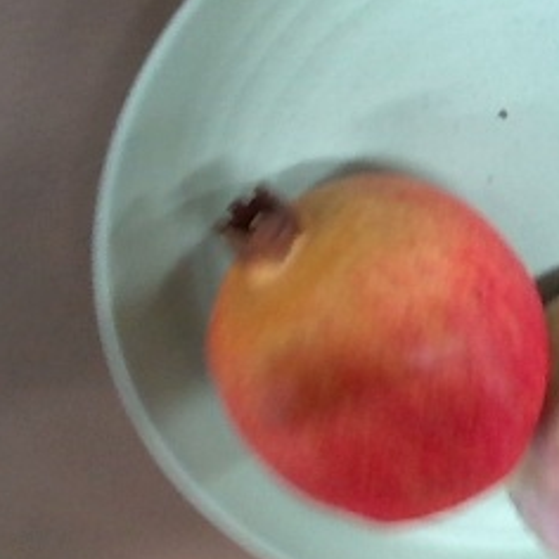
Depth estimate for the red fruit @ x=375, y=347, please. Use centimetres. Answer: 19.3
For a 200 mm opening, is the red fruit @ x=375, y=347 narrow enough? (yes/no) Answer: yes
